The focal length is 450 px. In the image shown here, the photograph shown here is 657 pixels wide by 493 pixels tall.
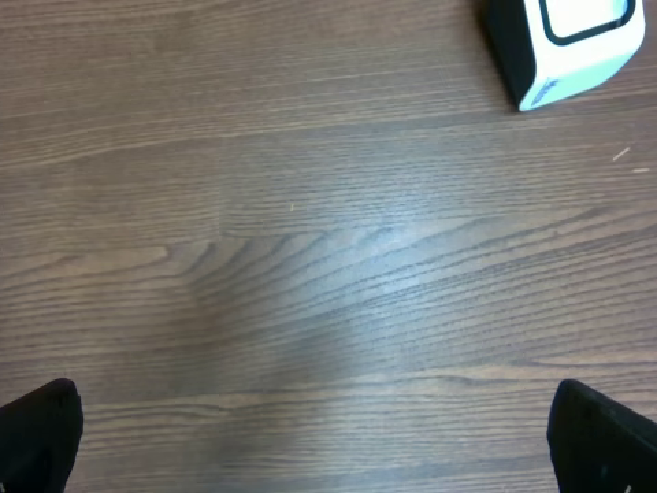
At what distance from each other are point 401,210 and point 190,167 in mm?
181

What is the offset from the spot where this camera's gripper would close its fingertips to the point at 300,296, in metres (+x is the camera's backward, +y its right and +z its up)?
(-0.267, -0.018, -0.007)

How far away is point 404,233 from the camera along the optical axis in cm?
37.3

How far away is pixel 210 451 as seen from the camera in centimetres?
34.3

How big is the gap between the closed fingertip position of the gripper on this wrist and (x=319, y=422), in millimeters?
276

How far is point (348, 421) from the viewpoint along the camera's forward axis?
351mm

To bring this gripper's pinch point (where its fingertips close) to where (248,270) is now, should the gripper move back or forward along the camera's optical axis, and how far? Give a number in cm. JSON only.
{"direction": "forward", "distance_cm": 26.7}

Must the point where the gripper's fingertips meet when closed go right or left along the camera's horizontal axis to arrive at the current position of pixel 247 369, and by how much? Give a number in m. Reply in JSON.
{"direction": "left", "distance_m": 0.060}

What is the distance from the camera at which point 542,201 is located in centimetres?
38.2

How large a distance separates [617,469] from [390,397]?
11.78 inches

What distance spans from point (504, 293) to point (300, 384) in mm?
182

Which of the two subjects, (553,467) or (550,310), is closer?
(553,467)

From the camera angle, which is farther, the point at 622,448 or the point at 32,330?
the point at 32,330

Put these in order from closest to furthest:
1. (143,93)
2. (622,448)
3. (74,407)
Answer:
(622,448)
(74,407)
(143,93)

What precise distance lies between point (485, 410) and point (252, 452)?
187 millimetres

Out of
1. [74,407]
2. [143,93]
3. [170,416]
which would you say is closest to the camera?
[74,407]

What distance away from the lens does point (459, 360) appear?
361 mm

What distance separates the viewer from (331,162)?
37.7 centimetres

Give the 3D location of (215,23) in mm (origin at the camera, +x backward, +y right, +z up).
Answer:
(-388, -100, 197)

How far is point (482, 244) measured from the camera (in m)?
0.375

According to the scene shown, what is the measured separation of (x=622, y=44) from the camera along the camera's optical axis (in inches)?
13.23

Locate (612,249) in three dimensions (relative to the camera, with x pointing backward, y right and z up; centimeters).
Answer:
(-38.0, 23.7, -0.3)

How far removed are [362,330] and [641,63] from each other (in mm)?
342

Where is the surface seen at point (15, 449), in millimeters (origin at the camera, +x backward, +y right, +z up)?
(-72, -53, -34)

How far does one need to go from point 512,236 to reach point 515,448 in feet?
0.557

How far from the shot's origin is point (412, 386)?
357mm

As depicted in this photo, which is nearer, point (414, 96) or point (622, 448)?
point (622, 448)
